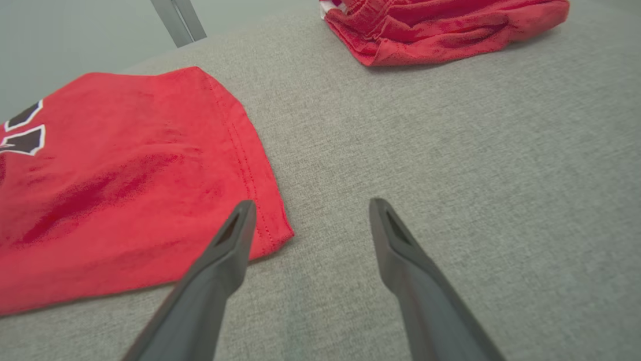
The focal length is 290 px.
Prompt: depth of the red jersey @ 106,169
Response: 151mm, roughly.

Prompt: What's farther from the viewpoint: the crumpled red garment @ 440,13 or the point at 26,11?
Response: I think the point at 26,11.

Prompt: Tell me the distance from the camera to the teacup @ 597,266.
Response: I can't spot any teacup.

